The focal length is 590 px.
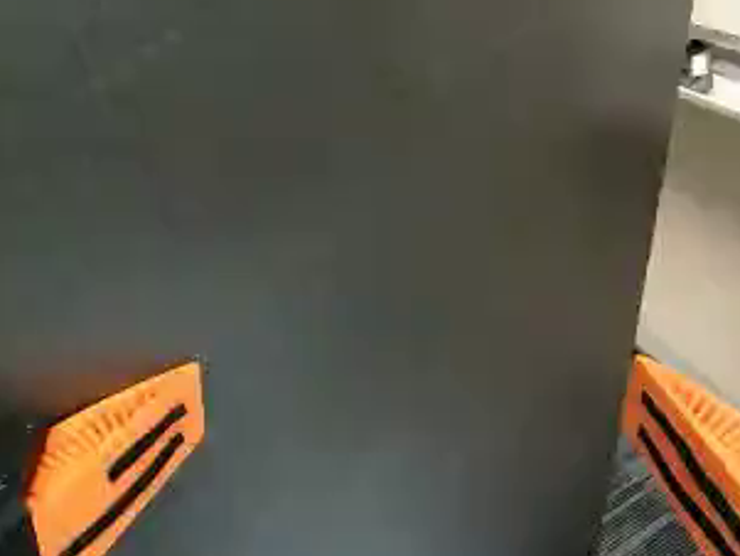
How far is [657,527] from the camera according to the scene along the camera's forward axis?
0.961 metres

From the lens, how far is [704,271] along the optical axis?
3.305ft

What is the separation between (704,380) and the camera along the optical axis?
1.094 meters

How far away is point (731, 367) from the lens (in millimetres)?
1028

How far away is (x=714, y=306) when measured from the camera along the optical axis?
1017mm

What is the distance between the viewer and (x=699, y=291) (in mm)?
1034

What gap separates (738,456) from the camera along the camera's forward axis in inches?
5.12

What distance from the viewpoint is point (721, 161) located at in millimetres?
887
